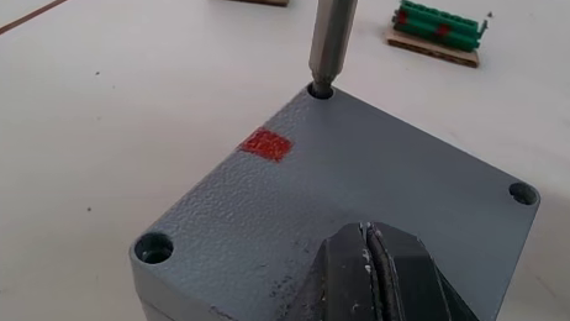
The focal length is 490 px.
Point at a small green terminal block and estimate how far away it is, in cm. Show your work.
Pixel: (439, 27)
Edge pixels: (393, 14), (480, 37)
Size in pixels = √((480 - 393)² + (37 - 14)²) = 90 px
Actual size ≈ 4.9 cm
Depth = focal length · actual size / size in pixels = 490 · 4.9 / 90 = 26.7 cm
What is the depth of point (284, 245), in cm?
10.9
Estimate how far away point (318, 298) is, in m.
0.075
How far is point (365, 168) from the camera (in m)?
0.128
